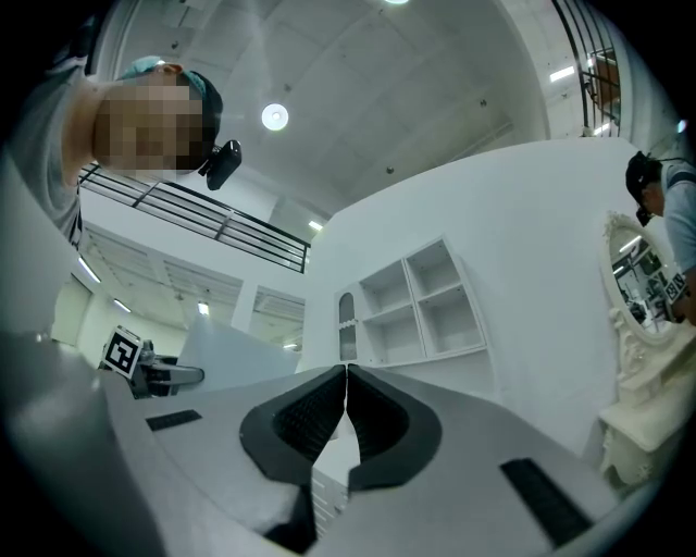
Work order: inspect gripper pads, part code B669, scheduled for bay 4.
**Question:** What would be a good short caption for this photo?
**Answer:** Gripper view of a white-walled room

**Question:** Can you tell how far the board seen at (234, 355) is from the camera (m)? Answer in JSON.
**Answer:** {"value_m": 0.29}

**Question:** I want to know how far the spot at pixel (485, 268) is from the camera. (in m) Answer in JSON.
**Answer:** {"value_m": 0.86}

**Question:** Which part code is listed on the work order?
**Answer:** The part code listed is B669.

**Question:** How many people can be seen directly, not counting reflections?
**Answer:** There are two people.

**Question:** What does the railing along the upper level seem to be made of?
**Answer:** Dark metal

